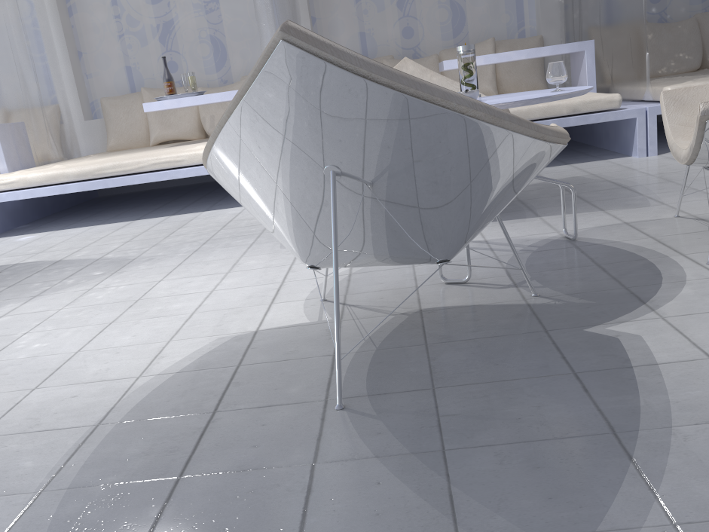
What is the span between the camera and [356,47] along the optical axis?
6.13 meters

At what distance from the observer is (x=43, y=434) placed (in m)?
1.45

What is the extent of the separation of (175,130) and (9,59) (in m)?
1.38

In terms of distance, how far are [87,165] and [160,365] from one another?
2.98 m

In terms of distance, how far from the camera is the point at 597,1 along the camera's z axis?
4740mm

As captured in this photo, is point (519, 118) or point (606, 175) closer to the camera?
point (519, 118)

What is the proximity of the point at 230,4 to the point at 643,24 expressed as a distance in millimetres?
3669

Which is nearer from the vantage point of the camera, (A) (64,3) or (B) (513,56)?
(B) (513,56)

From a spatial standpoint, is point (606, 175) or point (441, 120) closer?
point (441, 120)

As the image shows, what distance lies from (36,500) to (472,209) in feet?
3.34

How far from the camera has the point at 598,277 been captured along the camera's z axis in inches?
77.1

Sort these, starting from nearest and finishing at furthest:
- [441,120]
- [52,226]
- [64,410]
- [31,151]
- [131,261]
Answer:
1. [441,120]
2. [64,410]
3. [131,261]
4. [52,226]
5. [31,151]

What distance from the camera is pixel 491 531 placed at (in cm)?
93

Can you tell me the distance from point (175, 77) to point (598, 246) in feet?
16.4

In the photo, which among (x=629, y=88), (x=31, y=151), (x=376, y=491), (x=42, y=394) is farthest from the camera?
(x=31, y=151)

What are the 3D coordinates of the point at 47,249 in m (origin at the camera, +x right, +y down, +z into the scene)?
(-1.75, -0.10, 3.82)

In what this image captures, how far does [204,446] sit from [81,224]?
3.76m

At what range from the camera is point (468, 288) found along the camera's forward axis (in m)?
2.03

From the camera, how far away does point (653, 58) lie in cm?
563

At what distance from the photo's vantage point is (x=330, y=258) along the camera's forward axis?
161cm

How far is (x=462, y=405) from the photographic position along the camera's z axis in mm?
1310

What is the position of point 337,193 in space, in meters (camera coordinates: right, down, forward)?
(-0.04, -0.16, 1.43)

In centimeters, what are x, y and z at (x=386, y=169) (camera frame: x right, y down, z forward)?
(7, -20, 137)
